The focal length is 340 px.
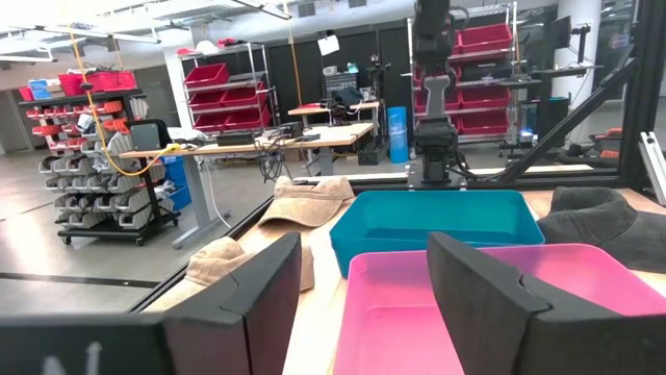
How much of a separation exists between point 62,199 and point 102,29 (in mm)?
2752

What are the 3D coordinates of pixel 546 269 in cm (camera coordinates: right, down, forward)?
(22.1, 8.1, 35.0)

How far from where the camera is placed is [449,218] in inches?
22.09

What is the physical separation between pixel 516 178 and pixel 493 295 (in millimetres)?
763

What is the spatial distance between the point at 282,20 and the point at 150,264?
4.15 meters

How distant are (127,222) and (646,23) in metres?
3.73

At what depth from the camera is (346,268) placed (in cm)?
46.8

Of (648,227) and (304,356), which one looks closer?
(304,356)

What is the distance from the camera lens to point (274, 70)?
17.760ft

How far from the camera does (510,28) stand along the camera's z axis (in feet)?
14.49

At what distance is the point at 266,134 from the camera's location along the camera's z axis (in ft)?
8.58

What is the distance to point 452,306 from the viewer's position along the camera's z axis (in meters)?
0.09

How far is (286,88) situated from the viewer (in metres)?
5.44

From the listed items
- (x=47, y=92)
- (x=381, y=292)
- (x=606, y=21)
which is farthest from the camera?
(x=606, y=21)

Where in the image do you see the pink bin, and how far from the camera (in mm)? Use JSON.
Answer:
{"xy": [595, 273], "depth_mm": 335}

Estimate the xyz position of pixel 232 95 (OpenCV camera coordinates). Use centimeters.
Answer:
(-165.7, -154.1, 539.9)

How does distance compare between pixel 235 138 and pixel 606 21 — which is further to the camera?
pixel 606 21

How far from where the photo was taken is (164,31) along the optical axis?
5.24 m
